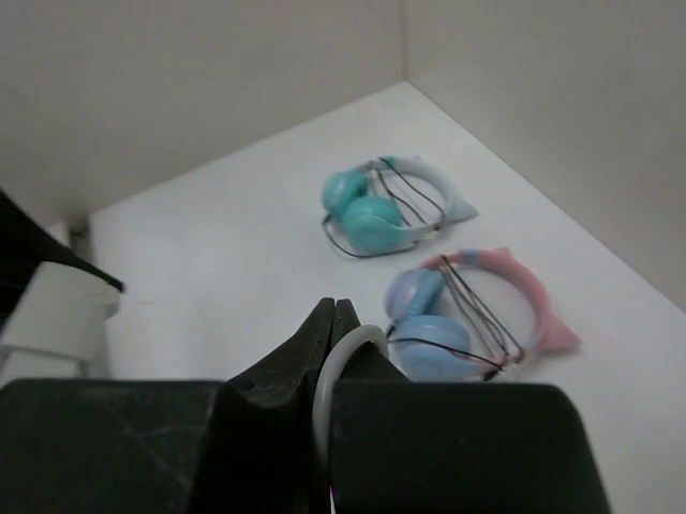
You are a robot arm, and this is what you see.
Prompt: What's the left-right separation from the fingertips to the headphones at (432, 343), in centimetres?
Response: 9 cm to the right

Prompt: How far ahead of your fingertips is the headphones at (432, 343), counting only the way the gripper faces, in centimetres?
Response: 14 cm

